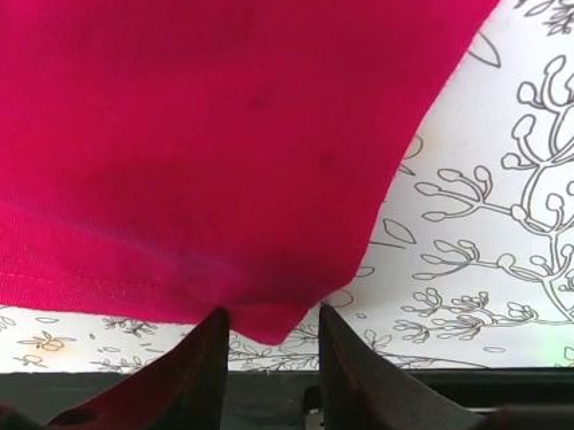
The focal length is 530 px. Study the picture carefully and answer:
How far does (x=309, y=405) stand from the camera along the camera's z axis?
19.6cm

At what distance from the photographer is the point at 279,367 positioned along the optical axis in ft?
0.57

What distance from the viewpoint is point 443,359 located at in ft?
0.55

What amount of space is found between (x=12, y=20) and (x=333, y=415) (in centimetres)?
9.0

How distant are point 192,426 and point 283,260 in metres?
0.05

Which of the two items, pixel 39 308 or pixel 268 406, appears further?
pixel 268 406

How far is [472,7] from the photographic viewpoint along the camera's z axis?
0.08m

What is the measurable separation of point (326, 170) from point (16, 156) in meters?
0.06

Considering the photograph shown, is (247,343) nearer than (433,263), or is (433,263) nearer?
(433,263)

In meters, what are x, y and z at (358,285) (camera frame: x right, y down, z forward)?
(0.019, 0.019, 0.137)

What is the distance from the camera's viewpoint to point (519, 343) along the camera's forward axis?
0.16 metres

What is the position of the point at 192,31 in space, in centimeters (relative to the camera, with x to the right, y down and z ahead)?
(-1.5, -2.9, 8.4)

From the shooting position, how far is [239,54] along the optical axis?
0.286 feet

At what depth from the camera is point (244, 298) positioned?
5.48 inches

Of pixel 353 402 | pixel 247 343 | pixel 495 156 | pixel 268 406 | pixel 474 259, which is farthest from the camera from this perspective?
pixel 268 406

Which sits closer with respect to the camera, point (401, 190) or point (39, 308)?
point (401, 190)

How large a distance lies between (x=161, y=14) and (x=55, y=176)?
0.145ft

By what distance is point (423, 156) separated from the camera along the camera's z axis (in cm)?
10.3

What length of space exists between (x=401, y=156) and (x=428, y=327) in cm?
7.0

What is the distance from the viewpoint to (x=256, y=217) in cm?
11.4

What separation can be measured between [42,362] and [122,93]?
0.12 meters

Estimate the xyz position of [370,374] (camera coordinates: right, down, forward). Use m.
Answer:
(0.015, 0.029, 0.094)

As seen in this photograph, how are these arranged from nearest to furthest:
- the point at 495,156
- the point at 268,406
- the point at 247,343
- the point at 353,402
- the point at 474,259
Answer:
the point at 353,402 → the point at 495,156 → the point at 474,259 → the point at 247,343 → the point at 268,406
